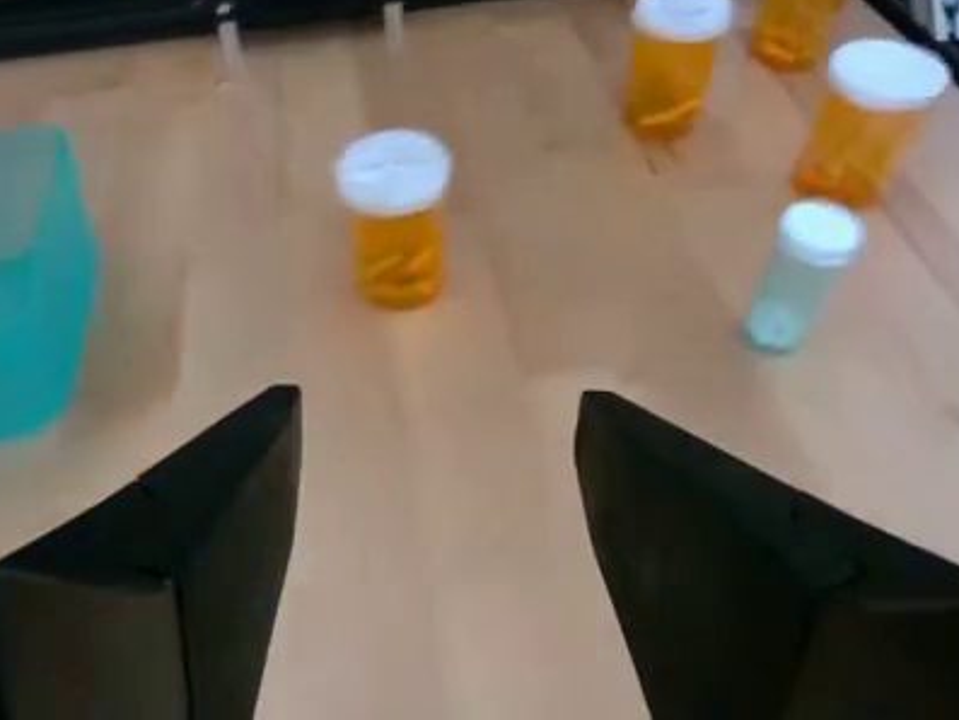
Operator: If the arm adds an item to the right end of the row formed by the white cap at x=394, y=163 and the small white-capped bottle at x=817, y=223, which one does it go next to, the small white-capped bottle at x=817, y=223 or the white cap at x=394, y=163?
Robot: The small white-capped bottle.
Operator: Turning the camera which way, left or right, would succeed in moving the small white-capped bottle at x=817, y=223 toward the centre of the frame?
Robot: Right.
